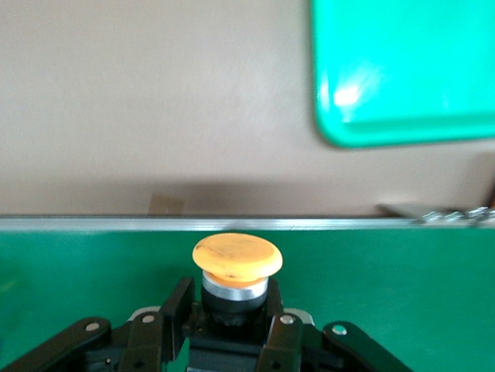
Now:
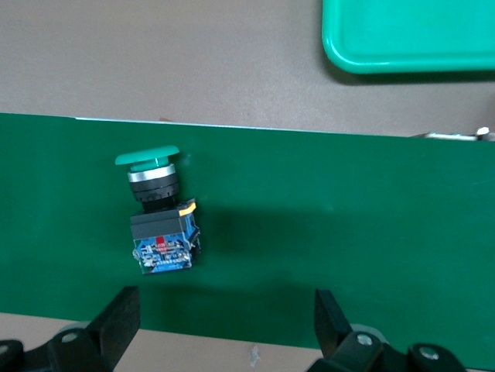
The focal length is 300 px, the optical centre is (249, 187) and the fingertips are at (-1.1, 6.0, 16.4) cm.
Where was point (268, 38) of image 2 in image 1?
[259, 107]
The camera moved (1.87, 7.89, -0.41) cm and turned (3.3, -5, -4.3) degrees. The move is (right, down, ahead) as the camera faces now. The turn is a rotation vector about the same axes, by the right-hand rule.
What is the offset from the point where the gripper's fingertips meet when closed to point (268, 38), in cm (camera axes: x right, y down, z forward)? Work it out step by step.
Match in image 1: (259, 107)
Lens distortion: small
With the camera's turn undone = (259, 107) rotated by (-3.3, 5, 4.3) degrees = (290, 127)
Parallax in y = 127 - 38 = 89 px
Pixels from centre = 127 - 187 = -60 px
Depth = (focal length × move down - pixels from centre × move ahead) / parallax = (300 × 7.89 - (-60) × (-0.41)) / 89 = (2367 - 24.6) / 89 = 2342.4 / 89 = 26.3 cm
Right of the camera = (x - centre x) × depth / focal length = (268 - 249) × 26.3 / 300 = 1.7 cm
Down from the camera = (y - centre y) × depth / focal length = (38 - 187) × 26.3 / 300 = -13.1 cm
From the fingertips = (right, down, depth) - fingertips = (1.7, -13.1, 26.3) - (-1.1, 6.0, 16.4) = (2.8, -19.1, 9.9) cm
Between the fingers? no
